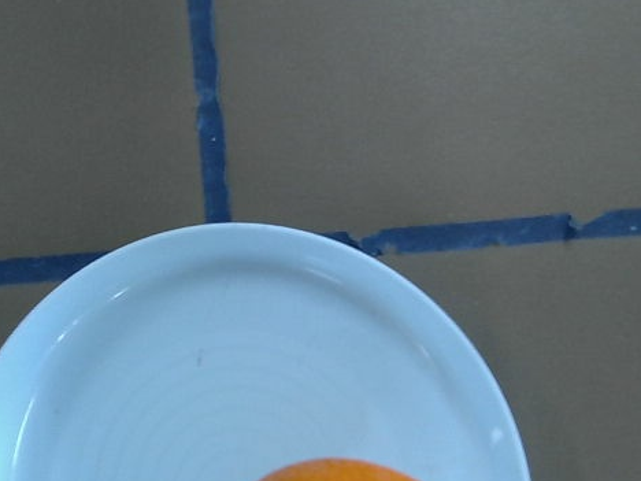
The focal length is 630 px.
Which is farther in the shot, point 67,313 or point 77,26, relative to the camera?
point 77,26

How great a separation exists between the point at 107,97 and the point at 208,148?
0.147ft

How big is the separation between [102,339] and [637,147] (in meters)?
0.205

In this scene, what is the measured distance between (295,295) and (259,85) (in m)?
0.082

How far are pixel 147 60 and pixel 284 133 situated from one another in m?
0.061

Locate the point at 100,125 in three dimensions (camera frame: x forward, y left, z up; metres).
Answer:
(0.240, 0.085, 0.044)

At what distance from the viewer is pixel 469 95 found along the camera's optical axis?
0.240 metres

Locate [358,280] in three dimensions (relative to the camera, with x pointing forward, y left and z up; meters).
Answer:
(0.215, -0.013, -0.013)

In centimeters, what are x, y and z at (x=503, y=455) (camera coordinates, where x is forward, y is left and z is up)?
(20.7, -5.9, -6.9)

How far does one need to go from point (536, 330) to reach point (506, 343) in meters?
0.012

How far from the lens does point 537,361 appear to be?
227 mm

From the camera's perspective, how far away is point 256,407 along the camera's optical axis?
0.221 m

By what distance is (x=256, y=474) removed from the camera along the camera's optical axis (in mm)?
218

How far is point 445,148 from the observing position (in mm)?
238

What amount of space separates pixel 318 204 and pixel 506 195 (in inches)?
2.69

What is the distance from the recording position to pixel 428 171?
237 mm

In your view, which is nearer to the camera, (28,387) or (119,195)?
(28,387)

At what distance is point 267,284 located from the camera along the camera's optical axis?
222 millimetres

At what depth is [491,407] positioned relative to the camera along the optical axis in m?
0.208

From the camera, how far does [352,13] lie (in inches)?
9.64
